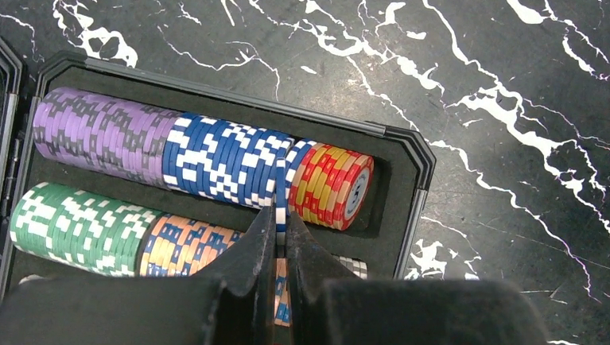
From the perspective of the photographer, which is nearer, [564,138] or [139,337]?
[139,337]

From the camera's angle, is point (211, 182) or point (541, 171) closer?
point (211, 182)

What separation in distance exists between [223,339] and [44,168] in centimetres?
18.5

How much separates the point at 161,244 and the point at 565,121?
0.787 ft

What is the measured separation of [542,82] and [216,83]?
0.656ft

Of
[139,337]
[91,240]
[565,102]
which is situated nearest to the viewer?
[139,337]

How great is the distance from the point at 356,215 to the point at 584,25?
0.588ft

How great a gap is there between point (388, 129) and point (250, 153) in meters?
0.066

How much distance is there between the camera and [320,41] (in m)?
0.216

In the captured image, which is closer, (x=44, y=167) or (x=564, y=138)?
(x=44, y=167)

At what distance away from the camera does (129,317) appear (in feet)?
0.099

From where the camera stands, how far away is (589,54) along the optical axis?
21.2cm

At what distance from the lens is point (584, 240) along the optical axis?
0.217m

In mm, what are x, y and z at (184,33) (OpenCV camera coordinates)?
(-78, -90, 219)

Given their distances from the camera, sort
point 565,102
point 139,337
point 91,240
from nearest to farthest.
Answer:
point 139,337
point 91,240
point 565,102

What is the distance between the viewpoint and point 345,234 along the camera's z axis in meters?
0.170

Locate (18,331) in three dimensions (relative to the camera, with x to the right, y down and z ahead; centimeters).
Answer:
(-2.6, 1.4, 2.9)

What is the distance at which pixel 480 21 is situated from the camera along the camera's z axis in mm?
213

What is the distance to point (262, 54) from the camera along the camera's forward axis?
218 mm

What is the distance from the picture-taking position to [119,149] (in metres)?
0.155

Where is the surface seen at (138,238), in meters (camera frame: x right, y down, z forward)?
(-0.078, 0.031, 0.157)

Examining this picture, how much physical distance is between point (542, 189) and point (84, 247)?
258mm

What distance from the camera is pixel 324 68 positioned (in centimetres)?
21.7
